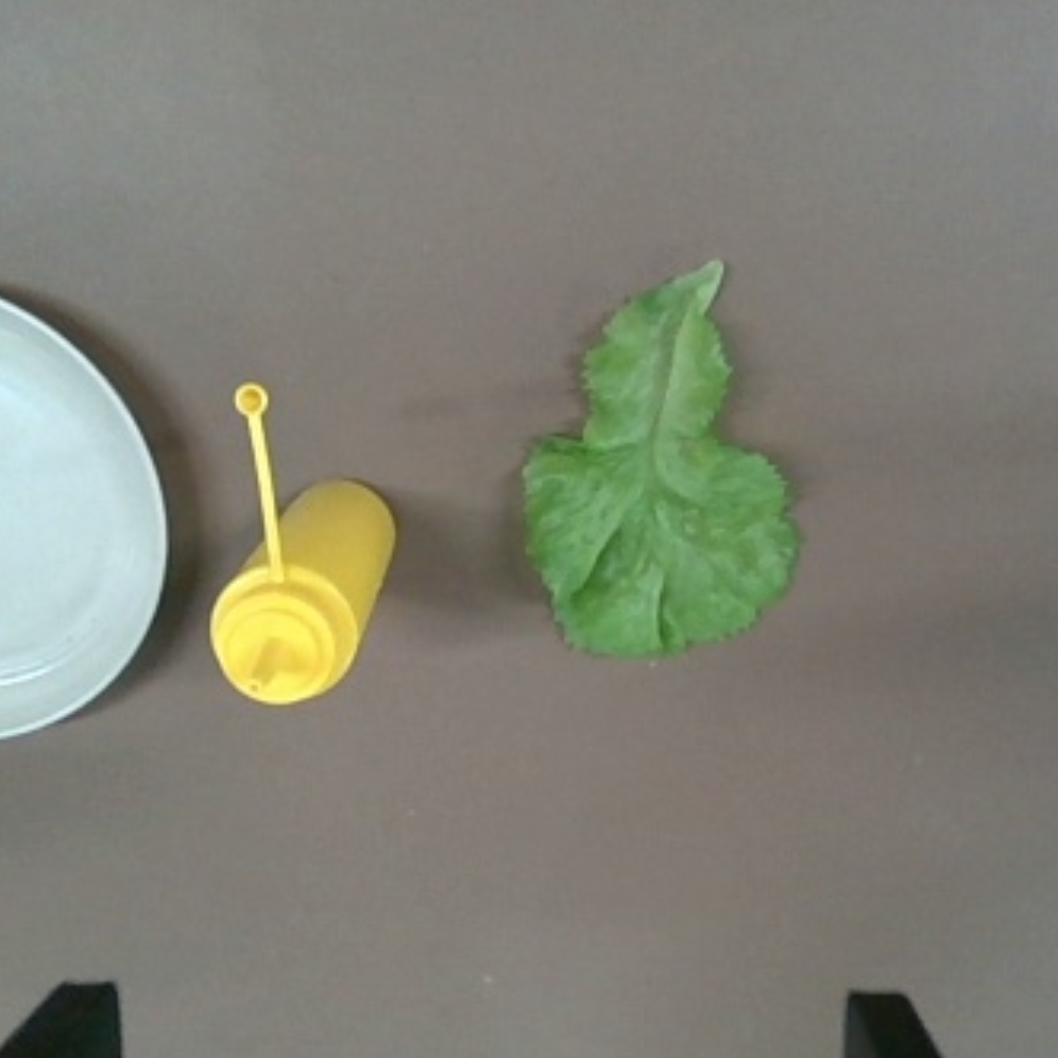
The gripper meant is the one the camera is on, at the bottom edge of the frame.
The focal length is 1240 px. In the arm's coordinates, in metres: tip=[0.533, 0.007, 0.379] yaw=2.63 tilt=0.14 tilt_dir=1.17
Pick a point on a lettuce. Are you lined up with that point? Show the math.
Lettuce: pixel (651, 479)
Going straight down, the gripper lands at: (526, 495)
Error right in the image ~ 0.053 m
Error up in the image ~ 0.006 m
Image right, in the arm's axes = (cos(yaw), sin(yaw)) = (cos(2.63), sin(2.63)) = (-0.872, 0.490)
Image up, in the arm's axes = (-sin(yaw), cos(yaw)) = (-0.490, -0.872)
Move = error right * image right + error up * image up = 0.053 * (-0.872, 0.490) + 0.006 * (-0.490, -0.872) = (-0.049, 0.021) m
Target = tip + move = (0.533, 0.007) + (-0.049, 0.021) = (0.484, 0.028) m
Length of the move = sqrt((-0.049)**2 + 0.021**2) = 0.053 m
Lined up (within 0.02 m)? 0.053 >= 0.02, so no
